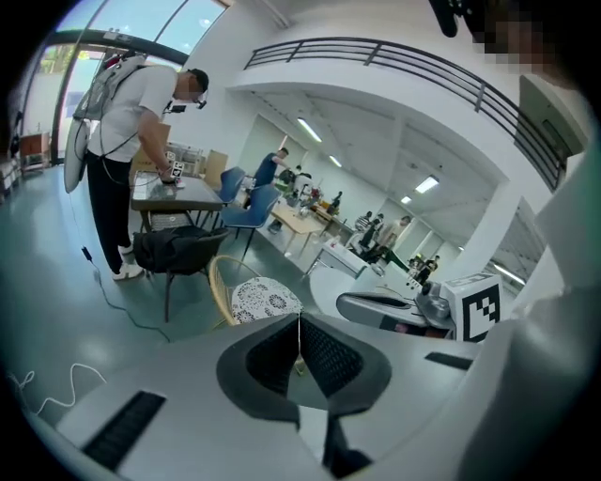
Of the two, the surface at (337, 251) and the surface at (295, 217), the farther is the surface at (295, 217).
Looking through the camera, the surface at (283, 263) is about 1.90m away.
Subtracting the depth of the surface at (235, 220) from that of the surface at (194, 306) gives -0.49m.
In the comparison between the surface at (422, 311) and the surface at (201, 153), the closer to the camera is the surface at (422, 311).
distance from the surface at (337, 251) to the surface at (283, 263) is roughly 0.74m
